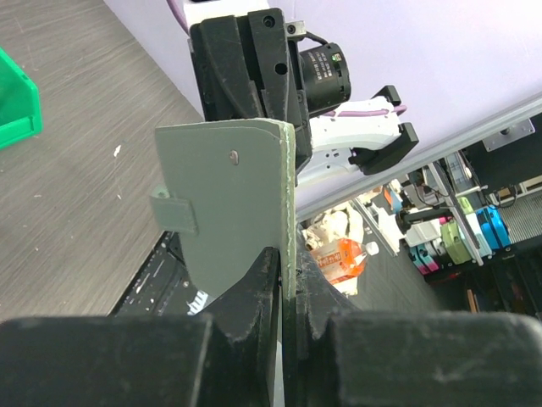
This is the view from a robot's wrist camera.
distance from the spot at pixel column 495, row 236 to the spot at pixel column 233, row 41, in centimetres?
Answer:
523.2 centimetres
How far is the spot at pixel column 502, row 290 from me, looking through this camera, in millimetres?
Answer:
4701 millimetres
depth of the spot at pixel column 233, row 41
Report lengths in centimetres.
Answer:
22.5 centimetres
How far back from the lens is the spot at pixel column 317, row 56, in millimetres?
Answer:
323 millimetres
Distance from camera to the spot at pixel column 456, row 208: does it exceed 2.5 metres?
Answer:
No
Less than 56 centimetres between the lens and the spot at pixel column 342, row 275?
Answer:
No
